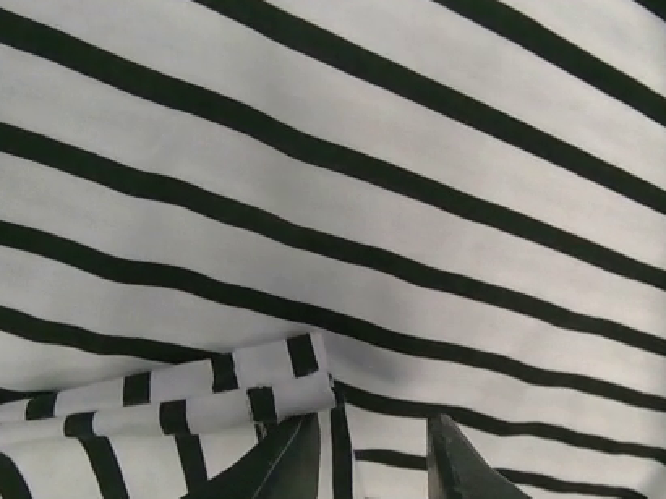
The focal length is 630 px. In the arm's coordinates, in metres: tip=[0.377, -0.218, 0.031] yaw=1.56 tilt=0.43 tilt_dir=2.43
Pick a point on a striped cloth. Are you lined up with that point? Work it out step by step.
Striped cloth: at (574, 179)
Going straight down, the gripper lands at: (352, 381)
Error right in the image ≈ 0.056 m
Error up in the image ≈ 0.050 m
Image right, in the arm's axes = (cos(yaw), sin(yaw)) = (cos(1.56), sin(1.56)) = (0.011, 1.000)
Image up, in the arm's axes = (-sin(yaw), cos(yaw)) = (-1.000, 0.011)
Move = error right × image right + error up × image up = 0.056 × (0.011, 1.000) + 0.050 × (-1.000, 0.011) = (-0.049, 0.057) m
Target = tip + move = (0.377, -0.218) + (-0.049, 0.057) = (0.328, -0.161) m
Length of the move = √((-0.049)² + 0.057²) = 0.075 m
Lined up (within 0.02 m)? 0.075 ≥ 0.02, so no
